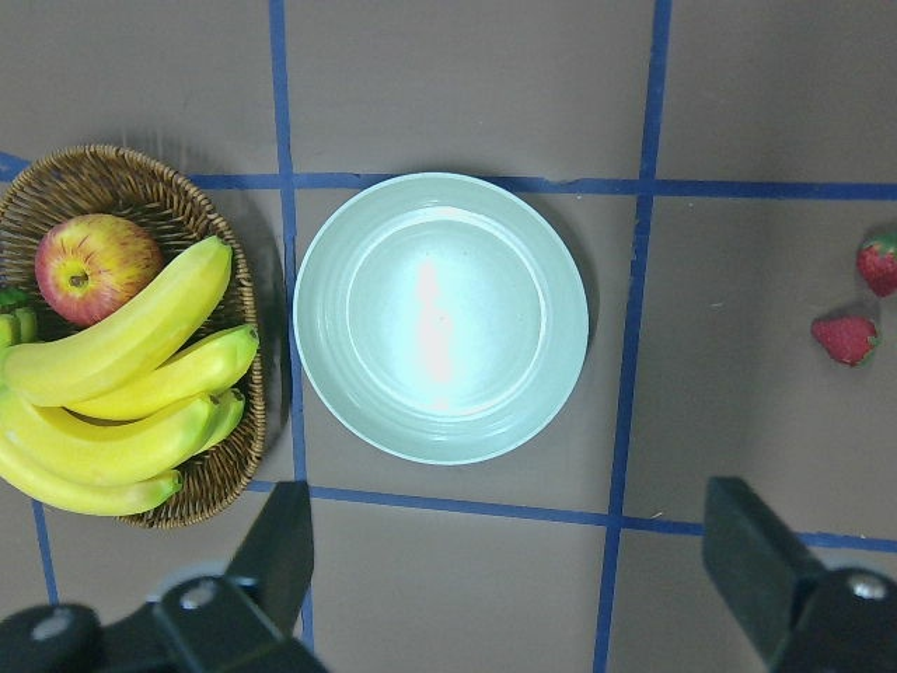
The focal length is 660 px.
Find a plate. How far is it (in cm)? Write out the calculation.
Position in the image: (440, 314)
Edge pixels: (293, 318), (587, 318)
Size in the image = 587 - 293 = 294 px
Real size ≈ 19.7 cm
Distance from the camera = focal length × real size / size in the image = 660 × 19.7 / 294 = 44.2 cm
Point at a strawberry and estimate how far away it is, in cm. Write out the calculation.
Position in the image: (848, 337)
Edge pixels: (843, 317), (848, 365)
Size in the image = √((848 - 843)² + (365 - 317)²) = 48 px
Real size ≈ 2.9 cm
Distance from the camera = focal length × real size / size in the image = 660 × 2.9 / 48 = 39.9 cm
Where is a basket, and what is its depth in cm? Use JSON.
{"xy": [86, 178], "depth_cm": 44.6}
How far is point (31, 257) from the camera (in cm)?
46.4
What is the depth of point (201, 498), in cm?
48.8
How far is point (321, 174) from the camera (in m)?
0.444
